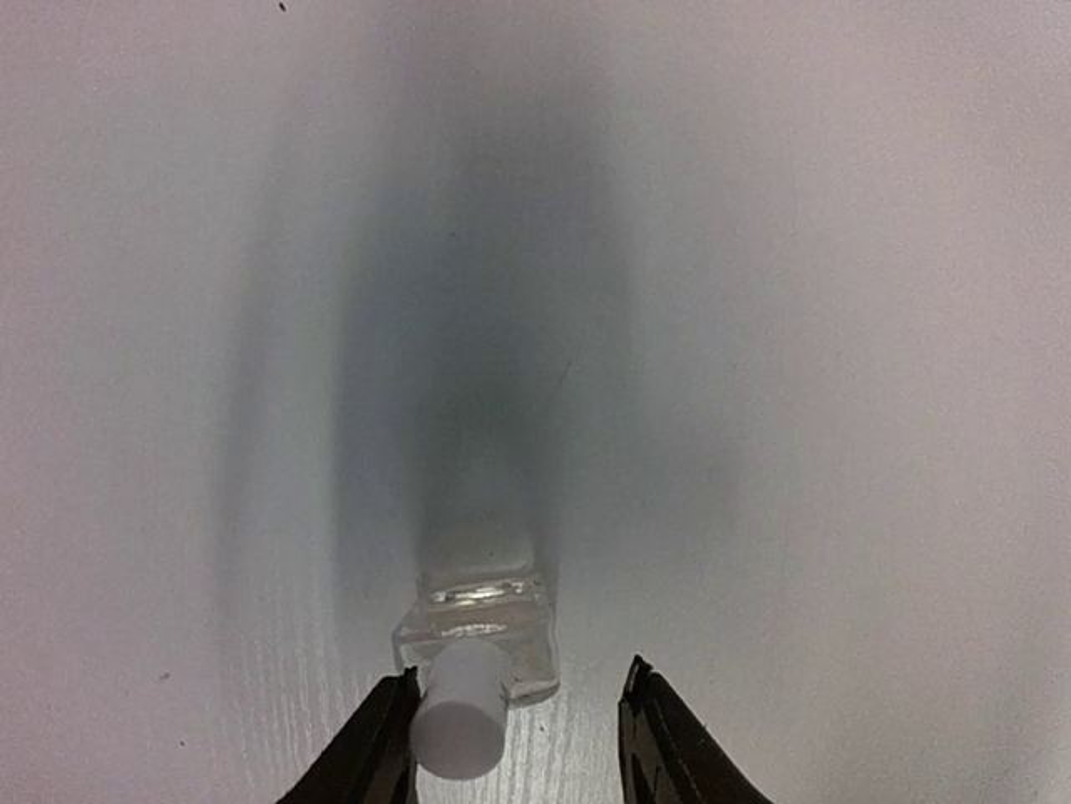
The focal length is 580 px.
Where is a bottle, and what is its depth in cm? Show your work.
Position in the image: (466, 595)
Endpoints: (416, 604), (544, 581)
Size in the image = √((544 - 416)² + (604 - 581)²) = 130 px
Real size ≈ 3.5 cm
Distance from the camera = focal length × real size / size in the image = 580 × 3.5 / 130 = 15.6 cm
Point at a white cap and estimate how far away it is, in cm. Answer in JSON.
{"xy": [459, 724], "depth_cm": 7.9}
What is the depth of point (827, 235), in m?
0.152
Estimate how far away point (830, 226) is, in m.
0.152
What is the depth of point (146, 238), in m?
0.152
